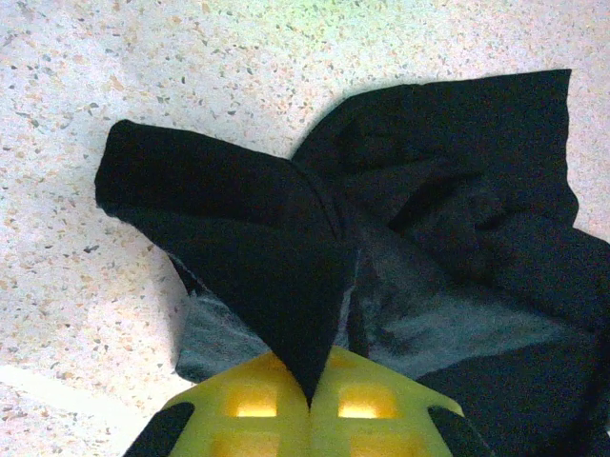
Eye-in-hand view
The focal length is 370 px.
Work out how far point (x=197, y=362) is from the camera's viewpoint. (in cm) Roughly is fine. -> 20 cm
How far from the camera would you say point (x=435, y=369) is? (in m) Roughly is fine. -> 0.30 m
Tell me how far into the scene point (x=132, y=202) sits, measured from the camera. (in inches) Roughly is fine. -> 7 in
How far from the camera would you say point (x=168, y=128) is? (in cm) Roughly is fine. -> 18 cm
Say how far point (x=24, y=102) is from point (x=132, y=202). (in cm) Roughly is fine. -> 6 cm
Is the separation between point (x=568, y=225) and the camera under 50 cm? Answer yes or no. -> yes
